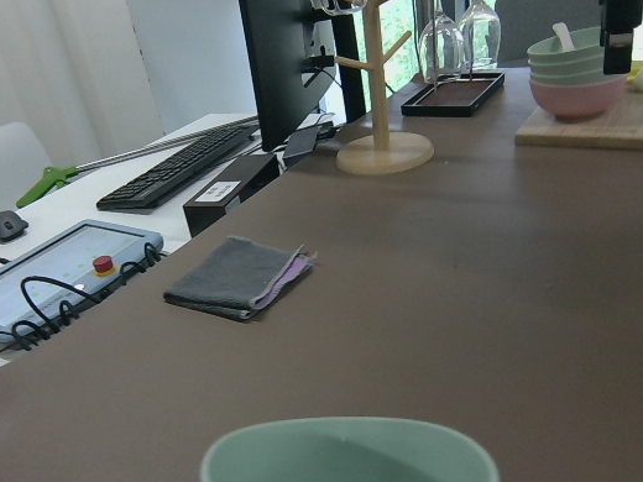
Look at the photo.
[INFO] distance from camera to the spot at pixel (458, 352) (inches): 19
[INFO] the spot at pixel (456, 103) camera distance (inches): 41
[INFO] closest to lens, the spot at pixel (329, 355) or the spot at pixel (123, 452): spot at pixel (123, 452)
